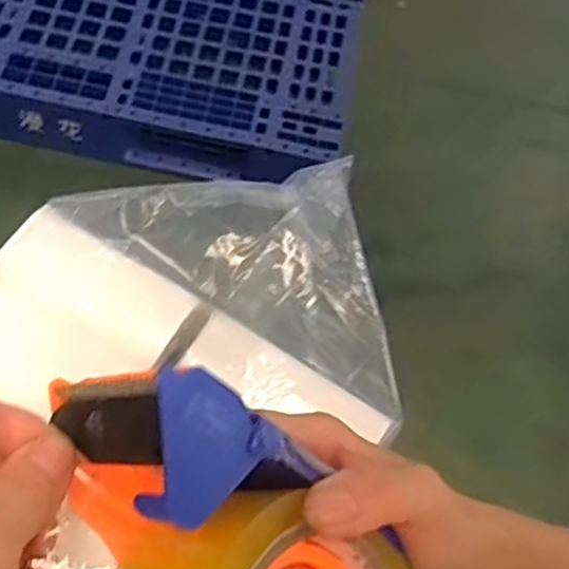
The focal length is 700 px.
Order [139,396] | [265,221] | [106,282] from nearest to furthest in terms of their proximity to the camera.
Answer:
[139,396]
[106,282]
[265,221]

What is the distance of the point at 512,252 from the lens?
75.79 inches

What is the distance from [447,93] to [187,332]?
1751 millimetres

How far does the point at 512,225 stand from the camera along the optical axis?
74.88 inches

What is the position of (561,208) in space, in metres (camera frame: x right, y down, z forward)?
(0.623, -0.154, 1.876)

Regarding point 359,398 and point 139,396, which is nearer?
point 139,396

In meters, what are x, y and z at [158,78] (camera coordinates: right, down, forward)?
(-0.296, -0.452, 1.670)

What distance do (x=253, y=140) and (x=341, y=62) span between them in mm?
332

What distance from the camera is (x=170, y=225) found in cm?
48.6

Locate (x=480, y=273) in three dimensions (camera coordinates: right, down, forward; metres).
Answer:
(0.474, -0.007, 1.942)

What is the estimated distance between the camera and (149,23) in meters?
1.752

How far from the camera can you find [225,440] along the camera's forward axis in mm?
199

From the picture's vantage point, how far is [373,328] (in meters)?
0.476

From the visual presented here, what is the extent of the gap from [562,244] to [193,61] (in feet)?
3.194

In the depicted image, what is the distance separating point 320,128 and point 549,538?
144.9cm

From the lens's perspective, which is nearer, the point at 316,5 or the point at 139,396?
the point at 139,396

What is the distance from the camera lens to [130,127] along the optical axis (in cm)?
160.8

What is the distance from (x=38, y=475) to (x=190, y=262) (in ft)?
1.025

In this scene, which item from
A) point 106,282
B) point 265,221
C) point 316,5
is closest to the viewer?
point 106,282

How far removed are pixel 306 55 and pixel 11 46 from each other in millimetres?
684

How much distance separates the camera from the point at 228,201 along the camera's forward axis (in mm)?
481

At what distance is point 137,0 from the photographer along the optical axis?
70.50 inches
